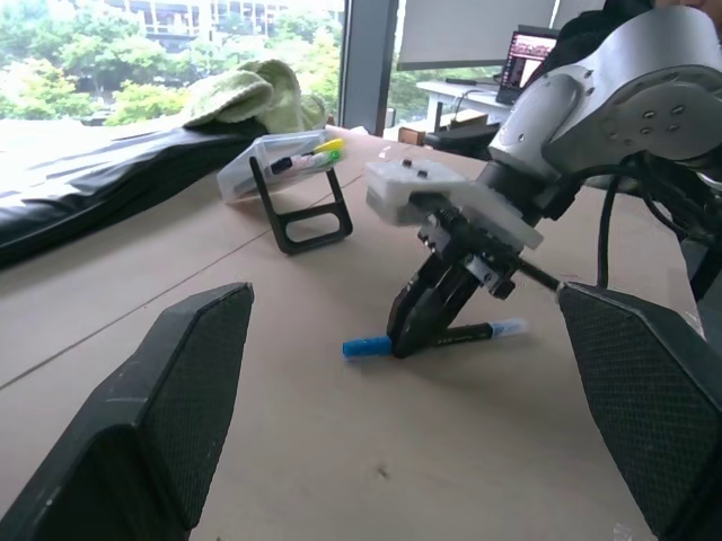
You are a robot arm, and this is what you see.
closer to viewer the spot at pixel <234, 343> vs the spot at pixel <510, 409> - the spot at pixel <234, 343>
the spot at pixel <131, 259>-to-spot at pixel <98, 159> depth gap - 0.071m
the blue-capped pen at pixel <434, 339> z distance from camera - 0.299m
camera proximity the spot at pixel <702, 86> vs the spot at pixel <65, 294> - the spot at pixel <702, 86>
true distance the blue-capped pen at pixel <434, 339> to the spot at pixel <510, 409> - 0.064m
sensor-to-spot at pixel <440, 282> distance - 0.276m
